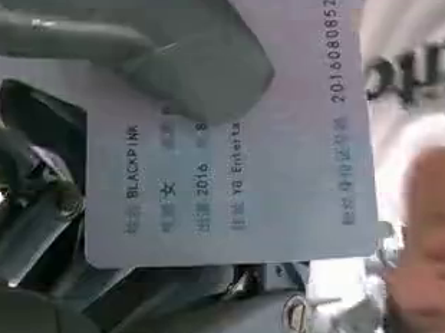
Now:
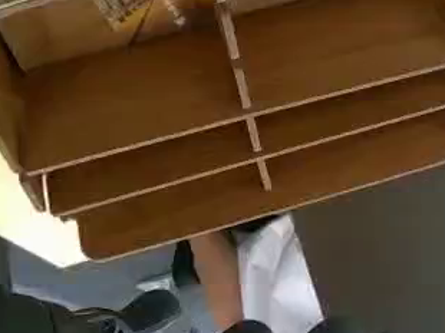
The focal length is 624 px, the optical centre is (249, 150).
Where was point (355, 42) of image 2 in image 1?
out of view
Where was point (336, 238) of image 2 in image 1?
out of view
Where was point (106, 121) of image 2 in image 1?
out of view
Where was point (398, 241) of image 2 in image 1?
out of view
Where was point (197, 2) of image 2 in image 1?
out of view
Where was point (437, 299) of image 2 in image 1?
out of view
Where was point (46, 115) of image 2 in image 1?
out of view
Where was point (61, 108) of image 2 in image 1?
out of view
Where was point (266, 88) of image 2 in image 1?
out of view
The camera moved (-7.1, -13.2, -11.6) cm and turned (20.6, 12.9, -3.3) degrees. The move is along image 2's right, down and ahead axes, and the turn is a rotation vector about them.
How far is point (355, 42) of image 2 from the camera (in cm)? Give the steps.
Same point in image 1: out of view, so can't triangulate
Depth: about 27.1 cm
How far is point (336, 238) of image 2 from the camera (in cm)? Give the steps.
Same point in image 1: out of view, so can't triangulate
Depth: about 39.2 cm
